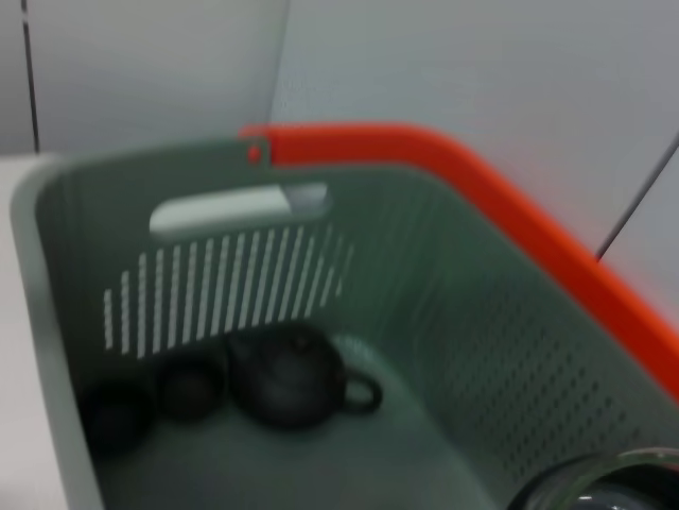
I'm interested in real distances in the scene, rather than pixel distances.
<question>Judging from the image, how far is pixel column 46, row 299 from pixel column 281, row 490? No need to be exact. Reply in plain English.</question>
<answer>Pixel column 281, row 490 lies at a distance from pixel column 46, row 299 of about 23 centimeters.</answer>
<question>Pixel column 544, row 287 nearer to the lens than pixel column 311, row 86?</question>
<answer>yes</answer>
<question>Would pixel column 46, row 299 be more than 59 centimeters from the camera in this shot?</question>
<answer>no</answer>
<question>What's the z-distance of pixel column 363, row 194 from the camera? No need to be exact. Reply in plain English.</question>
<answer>Along the camera's viewing axis, pixel column 363, row 194 is 43 centimeters out.</answer>
